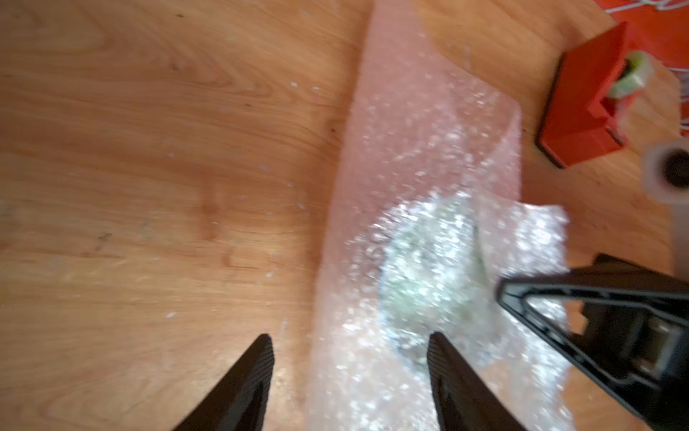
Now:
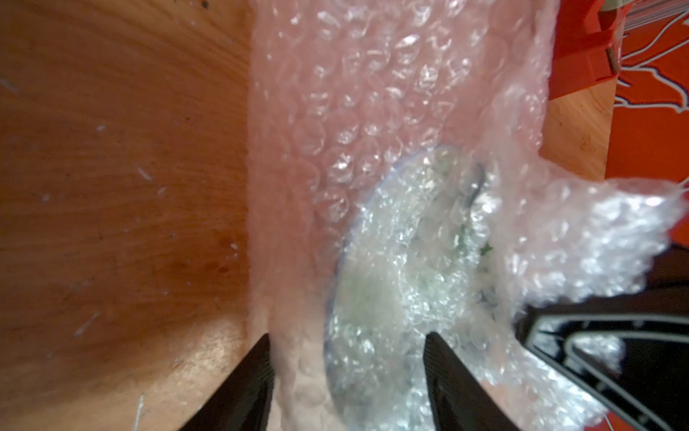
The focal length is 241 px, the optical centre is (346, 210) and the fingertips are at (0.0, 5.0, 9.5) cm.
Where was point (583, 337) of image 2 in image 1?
[535, 299]
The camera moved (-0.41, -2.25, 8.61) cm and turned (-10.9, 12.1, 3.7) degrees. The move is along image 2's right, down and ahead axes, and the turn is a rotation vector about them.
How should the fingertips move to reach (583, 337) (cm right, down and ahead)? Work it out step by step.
Match in image 1: (535, 299)
Lens distortion: small
Without the rotation = (535, 299) rotated by (10.9, -12.1, -3.7) degrees = (461, 233)
Disparity in x = 461 - 583 = -122 px
Pixels from centre = 461 - 346 = 115 px
Depth = (focal length × move right - pixels from centre × move ahead) / disparity = (241 × (-0.41) - 115 × 8.61) / (-122) = (-98.81 - 990.15) / (-122) = -1088.96 / (-122) = 8.9 cm
Right of the camera ≈ 8.8 cm
Down from the camera ≈ 4.4 cm
Offset = (right, down, depth) - fingertips = (8.8, 4.4, 8.9) - (0.0, 5.0, 9.5) = (8.8, -0.6, -0.6) cm
Would the fingertips close on that exact spot? no
